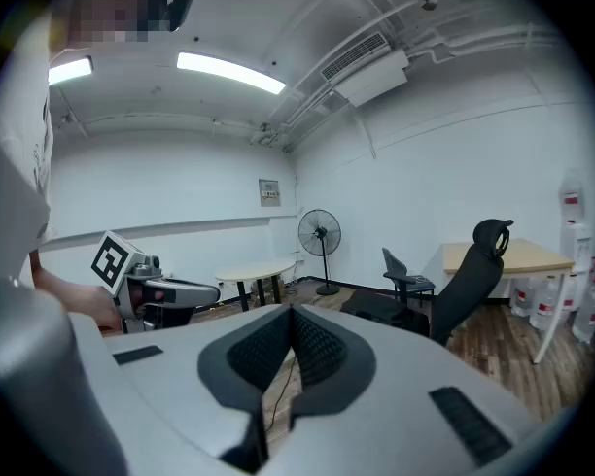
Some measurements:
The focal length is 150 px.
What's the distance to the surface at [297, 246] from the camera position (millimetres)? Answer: About 3155 mm
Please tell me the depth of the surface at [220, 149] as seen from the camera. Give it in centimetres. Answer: About 216.9 cm
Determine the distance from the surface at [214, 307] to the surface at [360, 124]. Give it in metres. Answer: About 3.752 m
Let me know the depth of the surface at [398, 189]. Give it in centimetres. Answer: About 166.6 cm
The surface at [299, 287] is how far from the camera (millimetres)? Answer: About 2834 mm
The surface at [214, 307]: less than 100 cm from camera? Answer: No
